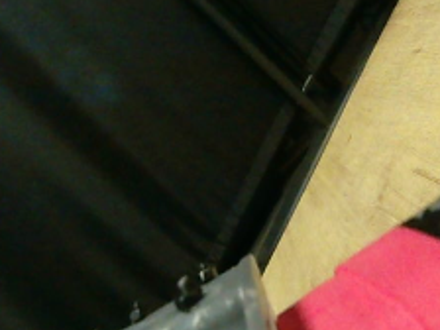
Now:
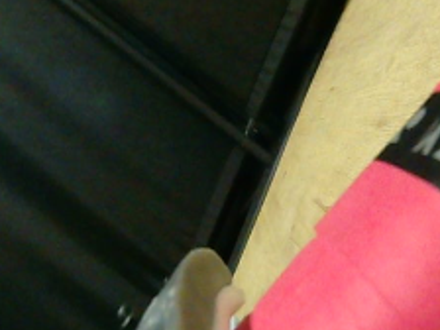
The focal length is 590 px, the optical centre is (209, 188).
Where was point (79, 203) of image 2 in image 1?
[125, 147]
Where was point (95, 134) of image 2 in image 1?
[146, 76]
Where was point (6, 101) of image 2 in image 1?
[56, 33]
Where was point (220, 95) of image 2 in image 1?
[279, 44]
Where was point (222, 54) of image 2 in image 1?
[285, 0]
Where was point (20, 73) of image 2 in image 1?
[72, 4]
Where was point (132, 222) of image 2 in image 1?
[178, 171]
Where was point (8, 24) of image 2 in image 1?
out of view
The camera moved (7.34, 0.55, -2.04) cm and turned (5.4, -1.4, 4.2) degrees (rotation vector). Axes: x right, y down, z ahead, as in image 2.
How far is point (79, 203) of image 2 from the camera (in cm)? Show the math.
Same point in image 1: (125, 147)
Lens distortion: small
With the camera's turn undone = (125, 147) rotated by (-5.4, 1.4, -4.2) degrees = (139, 208)
Disparity in x = 139 − 79 = 60 px
Pixels from centre = 139 − 209 = -70 px
Depth = (focal length × move right − pixels from centre × move ahead) ÷ disparity = (590 × 7.34 − (-70) × (-2.04)) ÷ 60 = (4330.6 − 142.8) ÷ 60 = 4187.8 ÷ 60 = 69.8 cm
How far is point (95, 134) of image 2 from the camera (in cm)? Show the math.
Same point in image 1: (146, 76)
Lens distortion: small
With the camera's turn undone = (146, 76) rotated by (-5.4, 1.4, -4.2) degrees = (155, 137)
Disparity in x = 155 − 95 = 60 px
Pixels from centre = 155 − 209 = -54 px
Depth = (focal length × move right − pixels from centre × move ahead) ÷ disparity = (590 × 7.34 − (-54) × (-2.04)) ÷ 60 = (4330.6 − 110.16) ÷ 60 = 4220.44 ÷ 60 = 70.3 cm
